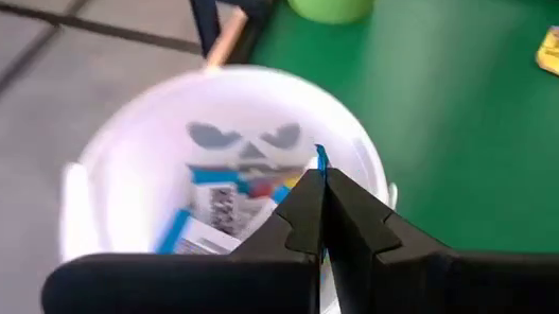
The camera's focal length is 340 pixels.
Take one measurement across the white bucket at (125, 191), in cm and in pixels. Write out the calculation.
Real span ≈ 14.7 cm
Edge pixels: (65, 181), (361, 127)
Apparent span = √((361 − 65)² + (181 − 127)²) = 301 px
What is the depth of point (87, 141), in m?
1.292
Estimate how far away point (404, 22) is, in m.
0.392
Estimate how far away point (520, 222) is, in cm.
26.6
